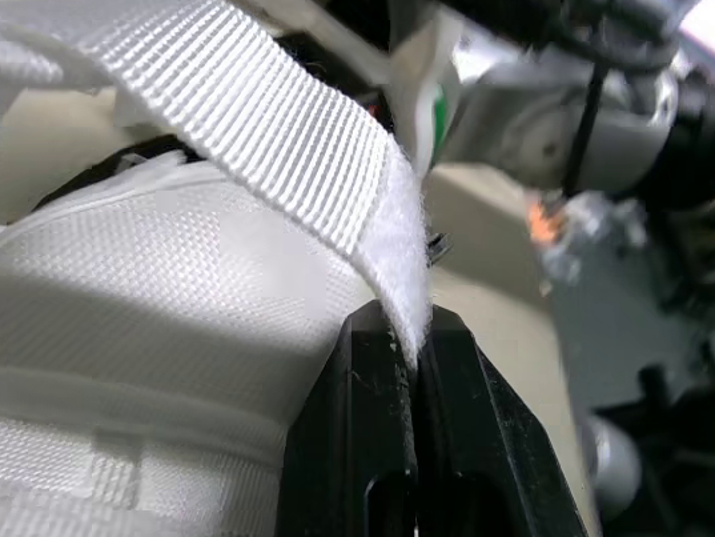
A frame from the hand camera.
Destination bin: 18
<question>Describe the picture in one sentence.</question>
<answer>Black gripper jaws pinch a ribbed white strap beside some white textured fabric, with blurry equipment in the background.</answer>
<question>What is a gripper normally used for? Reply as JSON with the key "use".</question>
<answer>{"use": "grasping and holding objects"}</answer>
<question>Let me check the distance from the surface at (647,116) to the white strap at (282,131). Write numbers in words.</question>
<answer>eight inches</answer>
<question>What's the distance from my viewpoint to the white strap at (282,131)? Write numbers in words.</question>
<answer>three inches</answer>
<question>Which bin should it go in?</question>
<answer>It should go in bin 18.</answer>
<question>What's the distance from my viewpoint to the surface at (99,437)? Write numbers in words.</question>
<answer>three inches</answer>
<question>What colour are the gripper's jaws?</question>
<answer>The gripper's jaws are black.</answer>
